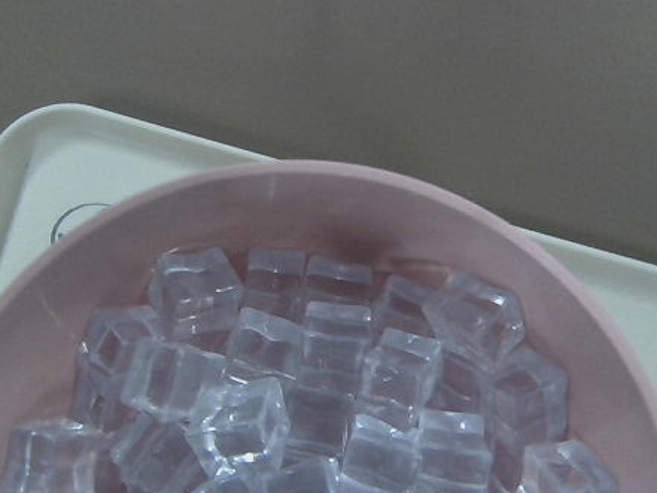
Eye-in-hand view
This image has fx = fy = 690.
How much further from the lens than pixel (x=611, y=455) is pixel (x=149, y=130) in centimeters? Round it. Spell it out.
Eight centimetres

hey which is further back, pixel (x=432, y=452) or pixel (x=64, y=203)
Pixel (x=64, y=203)

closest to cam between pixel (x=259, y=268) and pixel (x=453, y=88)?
Pixel (x=259, y=268)

